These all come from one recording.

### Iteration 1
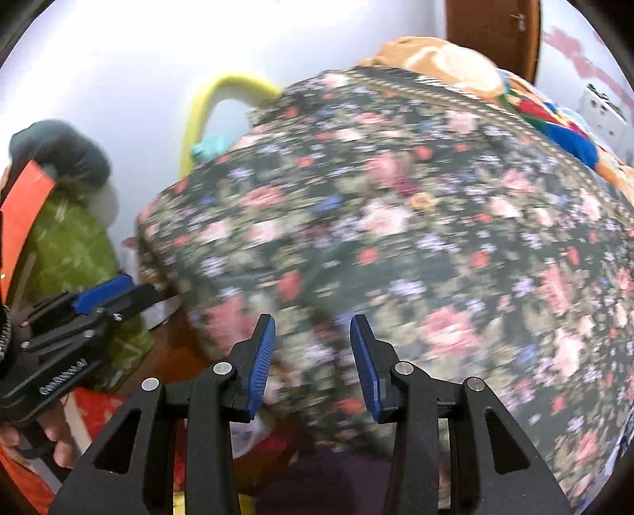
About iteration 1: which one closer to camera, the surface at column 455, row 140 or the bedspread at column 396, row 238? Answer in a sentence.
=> That would be the bedspread at column 396, row 238.

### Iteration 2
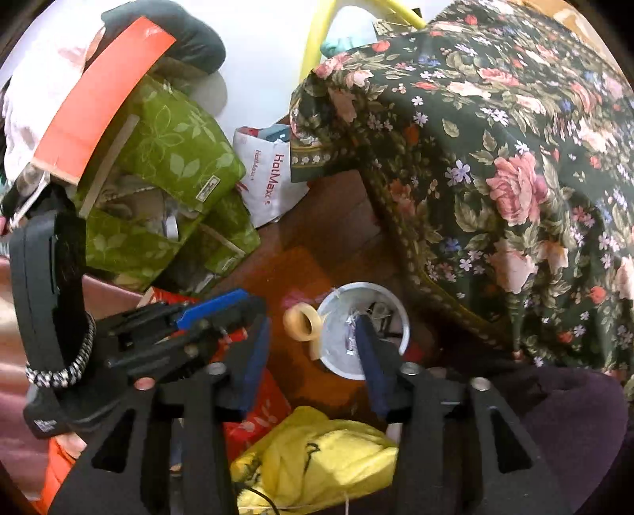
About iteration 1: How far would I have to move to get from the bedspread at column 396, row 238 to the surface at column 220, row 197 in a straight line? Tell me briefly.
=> Just about 22.4 cm.
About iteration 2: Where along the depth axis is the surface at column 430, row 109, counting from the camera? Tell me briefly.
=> Maybe 16.5 cm.
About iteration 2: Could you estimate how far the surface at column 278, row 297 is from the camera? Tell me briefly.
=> Roughly 73.3 cm.
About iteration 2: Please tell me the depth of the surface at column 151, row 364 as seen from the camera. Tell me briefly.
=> 9.1 cm or so.
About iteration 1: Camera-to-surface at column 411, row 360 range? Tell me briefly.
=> Around 17.7 cm.
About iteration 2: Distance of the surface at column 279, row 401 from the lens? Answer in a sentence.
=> I'd estimate 59.0 cm.
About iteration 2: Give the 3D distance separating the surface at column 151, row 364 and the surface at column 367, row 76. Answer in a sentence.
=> I get 30.8 cm.
